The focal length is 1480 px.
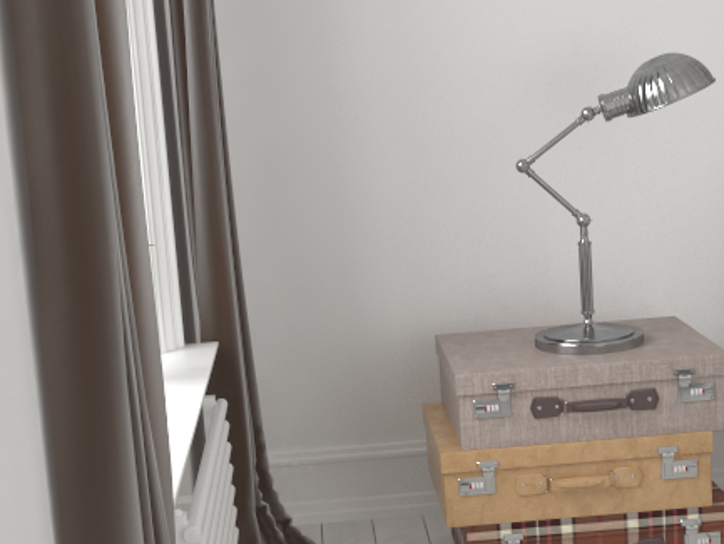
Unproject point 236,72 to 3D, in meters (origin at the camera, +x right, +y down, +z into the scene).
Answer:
(-0.34, -0.54, 4.03)

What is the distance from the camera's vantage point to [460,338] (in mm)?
3863

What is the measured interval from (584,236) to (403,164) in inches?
25.6

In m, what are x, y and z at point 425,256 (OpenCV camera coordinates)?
(0.18, -0.04, 4.13)

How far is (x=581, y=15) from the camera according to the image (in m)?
4.05

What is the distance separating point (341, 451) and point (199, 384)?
1.29 meters

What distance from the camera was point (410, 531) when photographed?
4.07 m

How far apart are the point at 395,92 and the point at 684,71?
0.87m

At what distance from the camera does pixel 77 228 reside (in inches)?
65.1

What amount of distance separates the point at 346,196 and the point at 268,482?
870 mm

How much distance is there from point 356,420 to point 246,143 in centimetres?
84

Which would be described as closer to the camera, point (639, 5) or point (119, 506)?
point (119, 506)

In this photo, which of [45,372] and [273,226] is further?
[273,226]

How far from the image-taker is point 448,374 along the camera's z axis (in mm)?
3602

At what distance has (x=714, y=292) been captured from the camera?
4.18 meters

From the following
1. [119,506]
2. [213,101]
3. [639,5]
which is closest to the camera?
[119,506]

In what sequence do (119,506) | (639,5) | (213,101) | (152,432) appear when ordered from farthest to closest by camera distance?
(639,5)
(213,101)
(152,432)
(119,506)

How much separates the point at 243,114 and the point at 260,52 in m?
0.17

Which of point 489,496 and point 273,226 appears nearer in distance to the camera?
point 489,496

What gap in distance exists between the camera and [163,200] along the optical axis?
3309 mm

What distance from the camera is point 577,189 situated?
411 centimetres

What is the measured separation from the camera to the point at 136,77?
3.21 metres

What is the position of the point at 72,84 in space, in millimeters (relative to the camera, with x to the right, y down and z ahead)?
(-318, -206, 1636)
